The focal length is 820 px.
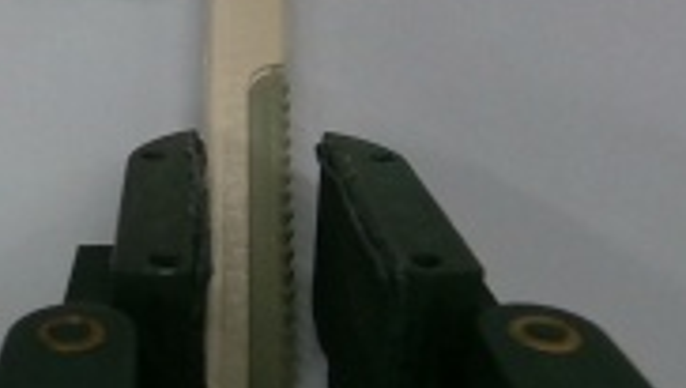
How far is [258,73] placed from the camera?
0.309 ft

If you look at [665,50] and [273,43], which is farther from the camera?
[665,50]

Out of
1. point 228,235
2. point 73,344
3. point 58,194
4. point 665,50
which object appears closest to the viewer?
point 73,344

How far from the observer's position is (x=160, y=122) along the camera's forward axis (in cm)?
11.3

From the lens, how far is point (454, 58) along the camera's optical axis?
0.410ft

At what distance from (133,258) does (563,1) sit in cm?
8.6

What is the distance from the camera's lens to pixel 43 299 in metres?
0.102

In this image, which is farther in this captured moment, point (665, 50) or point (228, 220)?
point (665, 50)

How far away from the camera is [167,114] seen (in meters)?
0.114

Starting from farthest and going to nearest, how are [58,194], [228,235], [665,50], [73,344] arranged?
[665,50] → [58,194] → [228,235] → [73,344]

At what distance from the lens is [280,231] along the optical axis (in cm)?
8.9

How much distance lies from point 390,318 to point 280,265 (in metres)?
0.019

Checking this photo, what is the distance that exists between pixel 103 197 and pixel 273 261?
0.034 metres

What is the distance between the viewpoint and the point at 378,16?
0.125m

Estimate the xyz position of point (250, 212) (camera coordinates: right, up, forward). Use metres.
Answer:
(-0.010, -0.002, 0.089)

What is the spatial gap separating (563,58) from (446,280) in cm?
6.6

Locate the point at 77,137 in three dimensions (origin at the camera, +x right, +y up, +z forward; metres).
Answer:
(-0.038, 0.008, 0.111)

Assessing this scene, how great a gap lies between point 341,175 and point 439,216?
12 millimetres

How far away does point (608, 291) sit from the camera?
0.389 feet

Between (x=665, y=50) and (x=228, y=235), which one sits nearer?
(x=228, y=235)

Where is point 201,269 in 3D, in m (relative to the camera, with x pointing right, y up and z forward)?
(-0.013, -0.007, 0.076)

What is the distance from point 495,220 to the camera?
11.9cm

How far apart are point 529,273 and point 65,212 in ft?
0.208
